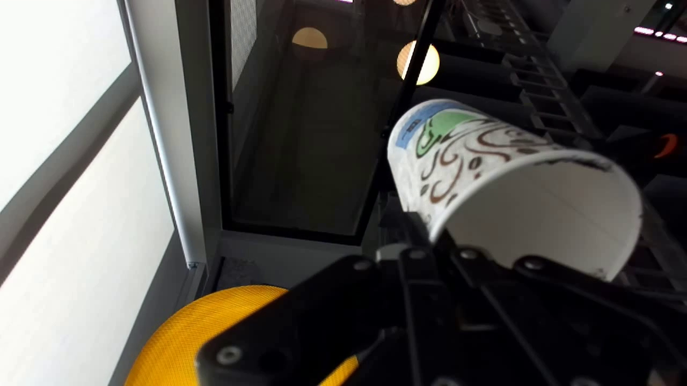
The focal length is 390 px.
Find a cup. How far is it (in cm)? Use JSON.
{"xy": [472, 147], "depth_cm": 15.4}
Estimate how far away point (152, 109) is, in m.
1.036
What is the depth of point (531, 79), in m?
3.321
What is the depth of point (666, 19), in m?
3.425
